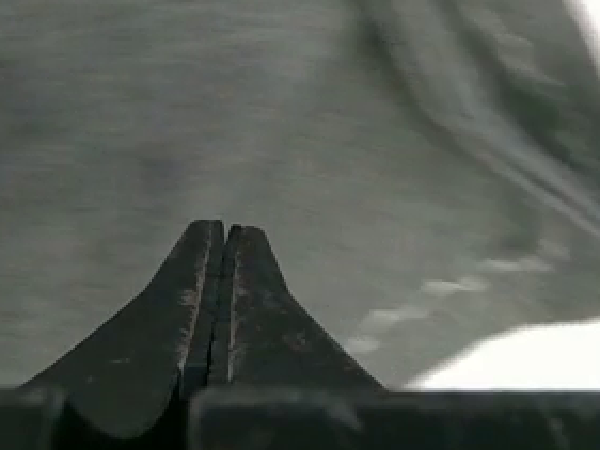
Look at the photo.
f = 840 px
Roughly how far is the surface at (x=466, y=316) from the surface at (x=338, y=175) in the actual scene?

84 mm.

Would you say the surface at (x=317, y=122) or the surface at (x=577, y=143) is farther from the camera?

The surface at (x=577, y=143).

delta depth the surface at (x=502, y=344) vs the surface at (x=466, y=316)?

42 mm.

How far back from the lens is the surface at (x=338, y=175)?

224 mm.

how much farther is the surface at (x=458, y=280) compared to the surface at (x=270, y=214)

54 mm.

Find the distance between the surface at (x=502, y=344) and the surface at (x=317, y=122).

150 mm.

